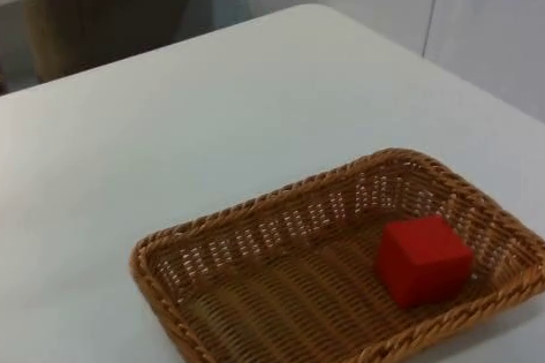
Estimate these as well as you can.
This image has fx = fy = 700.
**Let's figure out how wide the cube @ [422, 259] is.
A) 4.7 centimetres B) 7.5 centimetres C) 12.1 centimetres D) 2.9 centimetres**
B) 7.5 centimetres

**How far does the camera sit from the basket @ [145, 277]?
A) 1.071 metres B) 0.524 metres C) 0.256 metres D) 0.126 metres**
B) 0.524 metres

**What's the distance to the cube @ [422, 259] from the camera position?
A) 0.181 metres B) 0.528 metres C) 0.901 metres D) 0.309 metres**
B) 0.528 metres

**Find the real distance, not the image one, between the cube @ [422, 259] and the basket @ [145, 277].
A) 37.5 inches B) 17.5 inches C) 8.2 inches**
C) 8.2 inches

